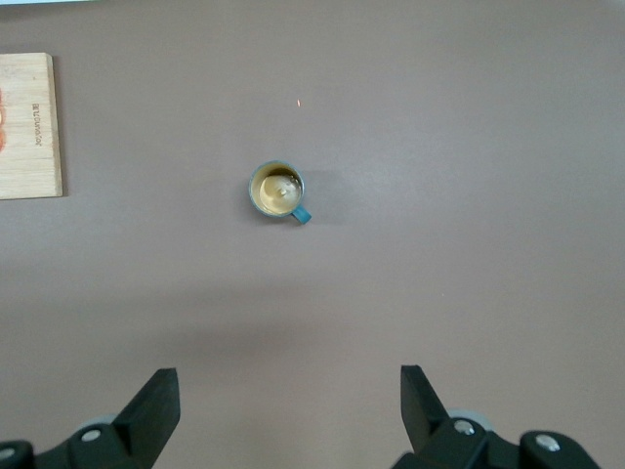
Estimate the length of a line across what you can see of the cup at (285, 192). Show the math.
True span ≈ 9.1 cm
Opposite edges: (251, 200), (304, 188)
Span in the image = √((304 − 251)² + (200 − 188)²) = 54 px
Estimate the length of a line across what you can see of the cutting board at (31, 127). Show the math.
True span ≈ 23.9 cm
Opposite edges: (31, 54), (31, 196)
Span in the image = 196 − 54 = 142 px
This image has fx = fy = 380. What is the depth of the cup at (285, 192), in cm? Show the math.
Distance = focal length × true span / span in the image = 380 × 9.1 / 54 = 64.0 cm
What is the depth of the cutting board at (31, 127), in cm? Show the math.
Distance = focal length × true span / span in the image = 380 × 23.9 / 142 = 64.0 cm
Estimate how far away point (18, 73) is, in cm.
63.1
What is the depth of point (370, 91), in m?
0.647
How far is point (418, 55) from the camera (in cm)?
64.3
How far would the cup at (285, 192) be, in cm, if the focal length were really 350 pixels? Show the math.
Distance = focal length × true span / span in the image = 350 × 9.1 / 54 = 59.0 cm
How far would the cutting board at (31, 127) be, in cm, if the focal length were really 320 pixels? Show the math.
Distance = focal length × true span / span in the image = 320 × 23.9 / 142 = 53.9 cm
